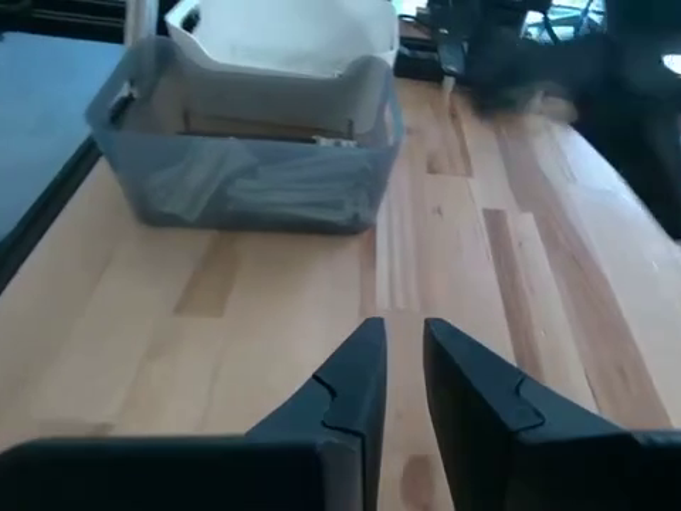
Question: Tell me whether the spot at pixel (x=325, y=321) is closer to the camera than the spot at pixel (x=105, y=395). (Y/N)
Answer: N.

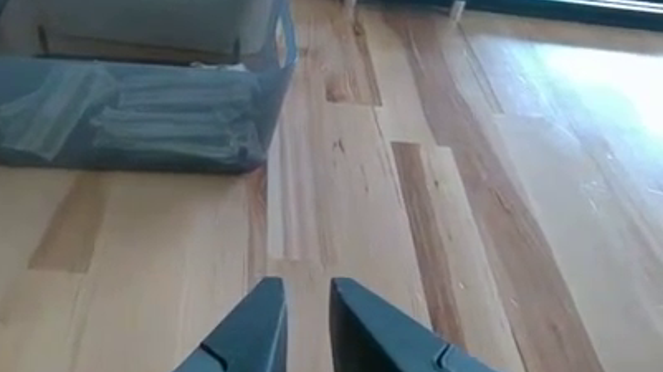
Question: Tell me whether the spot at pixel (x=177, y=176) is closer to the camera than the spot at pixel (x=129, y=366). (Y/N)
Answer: N.

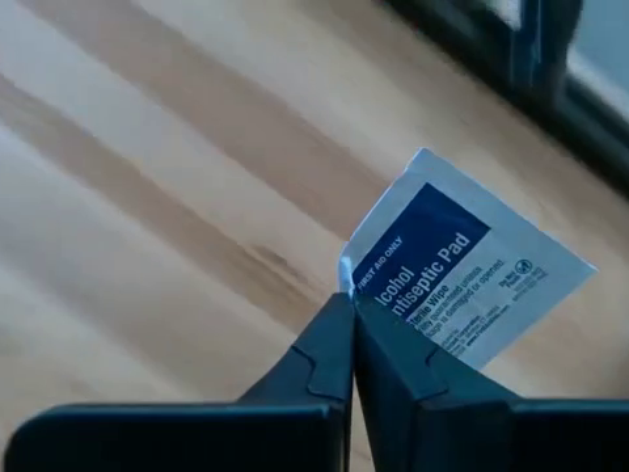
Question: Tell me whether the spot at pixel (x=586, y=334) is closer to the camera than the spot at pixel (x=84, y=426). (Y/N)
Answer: N.

